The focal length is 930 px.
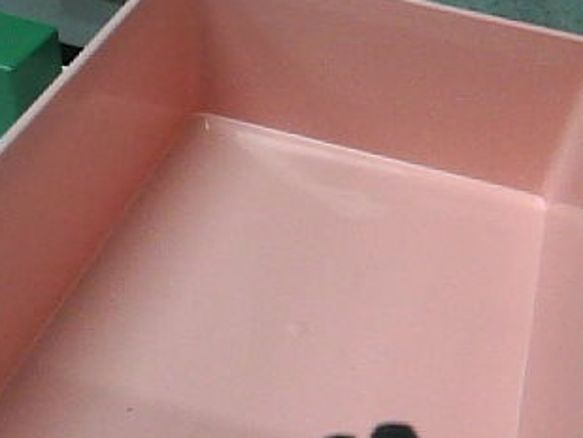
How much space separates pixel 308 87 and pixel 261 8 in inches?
2.04

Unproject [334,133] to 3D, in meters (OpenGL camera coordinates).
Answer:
(0.026, 0.050, -0.547)

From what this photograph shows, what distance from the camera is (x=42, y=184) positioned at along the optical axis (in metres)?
0.399

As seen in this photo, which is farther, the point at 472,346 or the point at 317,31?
the point at 317,31

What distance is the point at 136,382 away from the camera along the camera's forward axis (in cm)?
40.8

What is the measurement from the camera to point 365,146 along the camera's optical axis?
1.795 feet

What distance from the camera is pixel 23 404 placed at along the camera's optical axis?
394 millimetres

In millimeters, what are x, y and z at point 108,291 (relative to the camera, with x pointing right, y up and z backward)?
(-86, -35, -447)

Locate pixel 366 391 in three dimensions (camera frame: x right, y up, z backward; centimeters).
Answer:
(3.4, -7.8, -41.6)

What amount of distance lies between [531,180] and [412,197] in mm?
71

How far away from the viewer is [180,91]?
20.90 inches

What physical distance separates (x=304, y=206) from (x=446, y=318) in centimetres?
10.4

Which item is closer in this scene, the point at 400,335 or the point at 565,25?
the point at 400,335

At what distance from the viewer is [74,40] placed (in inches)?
23.11

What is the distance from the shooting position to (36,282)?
411 millimetres

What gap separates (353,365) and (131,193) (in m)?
0.153

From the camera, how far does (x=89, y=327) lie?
0.430 m

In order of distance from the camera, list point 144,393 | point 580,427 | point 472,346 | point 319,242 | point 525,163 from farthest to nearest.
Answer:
point 525,163 → point 319,242 → point 472,346 → point 144,393 → point 580,427

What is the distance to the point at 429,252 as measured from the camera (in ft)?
1.608

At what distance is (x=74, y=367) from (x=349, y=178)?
196 mm

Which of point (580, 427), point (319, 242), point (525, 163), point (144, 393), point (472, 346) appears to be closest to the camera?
point (580, 427)

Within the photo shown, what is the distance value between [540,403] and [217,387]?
0.458ft

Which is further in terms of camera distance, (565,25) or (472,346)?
(565,25)
